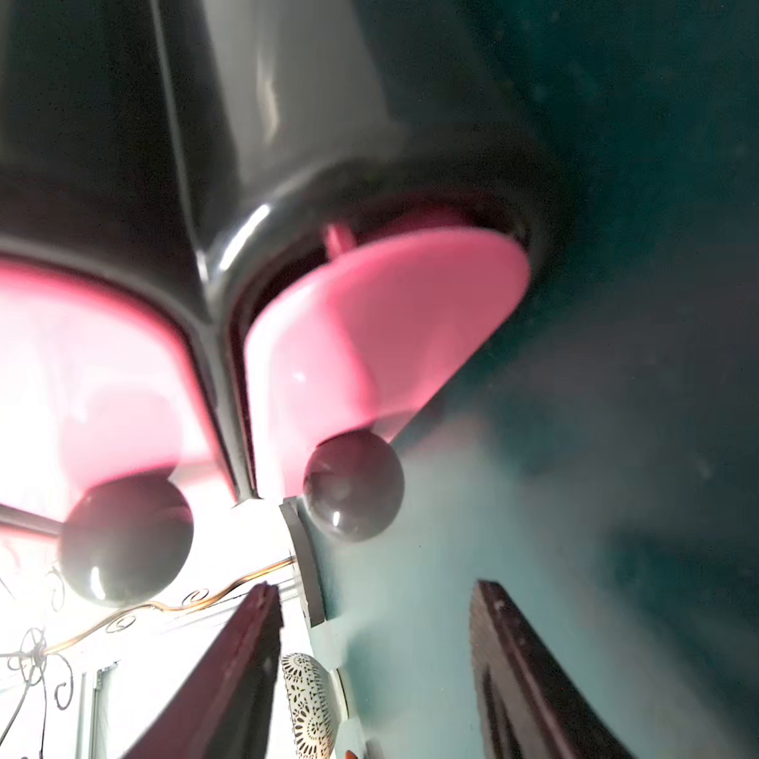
Input: How far away is the bottom knob from the hand's fingertips?
Output: approx. 30 millimetres
